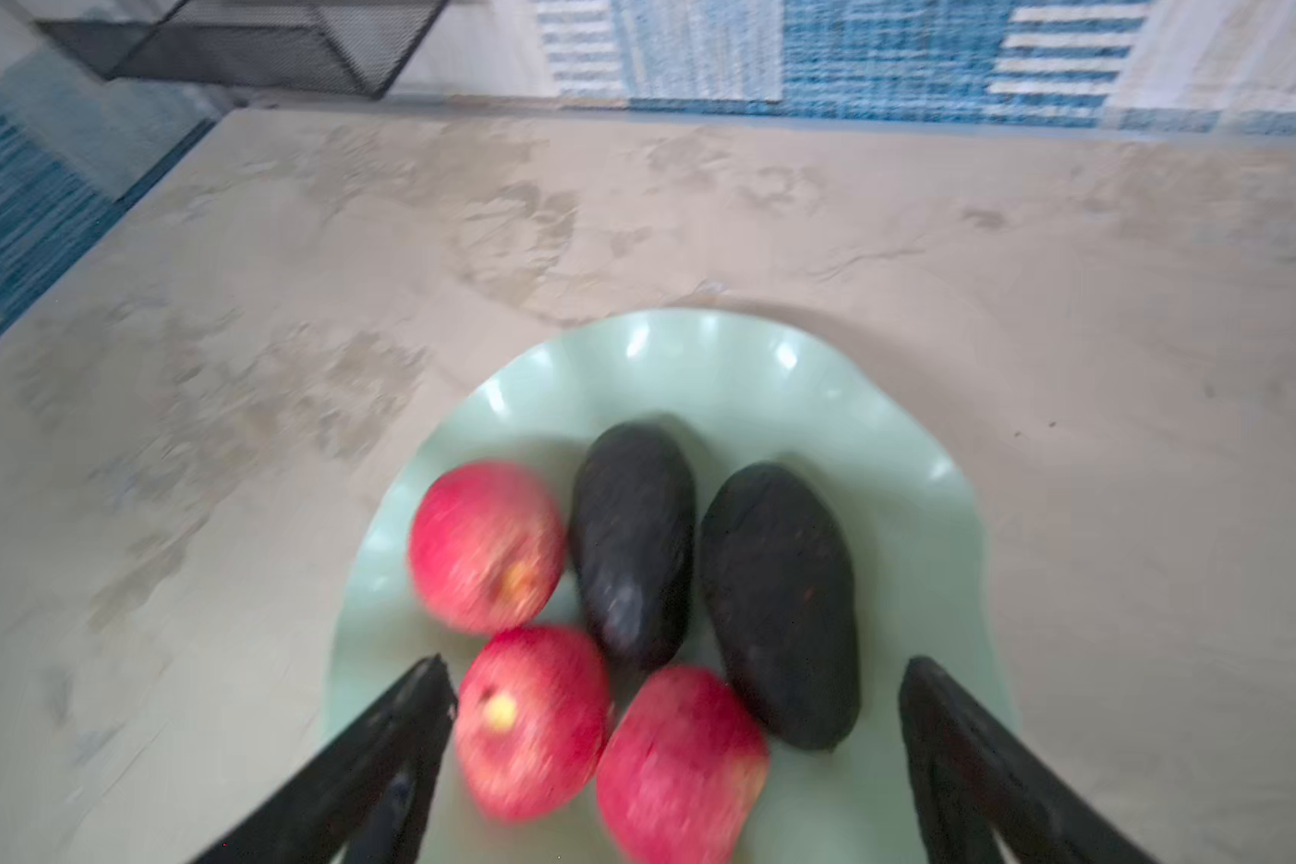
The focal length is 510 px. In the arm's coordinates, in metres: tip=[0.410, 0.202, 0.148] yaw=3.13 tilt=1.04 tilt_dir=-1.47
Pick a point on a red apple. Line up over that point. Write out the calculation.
Red apple: at (685, 758)
Spot straight below the gripper: (717, 718)
Gap right in the image ≈ -0.010 m
Gap up in the image ≈ -0.010 m
Image right, in the arm's axes = (cos(yaw), sin(yaw)) = (cos(3.13), sin(3.13)) = (-1.000, 0.012)
Image up, in the arm's axes = (-sin(yaw), cos(yaw)) = (-0.012, -1.000)
Move = gap right * image right + gap up * image up = -0.010 * (-1.000, 0.012) + (-0.010) * (-0.012, -1.000) = (0.010, 0.010) m
Target = tip + move = (0.410, 0.202) + (0.010, 0.010) = (0.420, 0.212) m
Length of the move = sqrt(0.010^2 + 0.010^2) = 0.014 m
Lined up to begin with (within 0.02 m)? 0.014 < 0.02, so yes
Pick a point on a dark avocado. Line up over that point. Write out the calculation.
Dark avocado: at (776, 571)
Spot straight below the gripper: (717, 718)
Gap right in the image ≈ 0.024 m
Gap up in the image ≈ 0.040 m
Image right, in the arm's axes = (cos(yaw), sin(yaw)) = (cos(3.13), sin(3.13)) = (-1.000, 0.012)
Image up, in the arm's axes = (-sin(yaw), cos(yaw)) = (-0.012, -1.000)
Move = gap right * image right + gap up * image up = 0.024 * (-1.000, 0.012) + 0.040 * (-0.012, -1.000) = (-0.024, -0.040) m
Target = tip + move = (0.410, 0.202) + (-0.024, -0.040) = (0.386, 0.162) m
Length of the move = sqrt((-0.024)^2 + (-0.040)^2) = 0.047 m
Lined up to begin with (within 0.02 m)? 0.047 >= 0.02, so no
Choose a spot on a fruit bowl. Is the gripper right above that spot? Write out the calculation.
Fruit bowl: at (751, 388)
Spot straight below the gripper: (717, 718)
Gap right in the image ≈ 0.021 m
Gap up in the image ≈ 0.116 m
Image right, in the arm's axes = (cos(yaw), sin(yaw)) = (cos(3.13), sin(3.13)) = (-1.000, 0.012)
Image up, in the arm's axes = (-sin(yaw), cos(yaw)) = (-0.012, -1.000)
Move = gap right * image right + gap up * image up = 0.021 * (-1.000, 0.012) + 0.116 * (-0.012, -1.000) = (-0.022, -0.116) m
Target = tip + move = (0.410, 0.202) + (-0.022, -0.116) = (0.388, 0.086) m
Length of the move = sqrt((-0.022)^2 + (-0.116)^2) = 0.118 m
Lined up (within 0.02 m)? 0.118 >= 0.02, so no
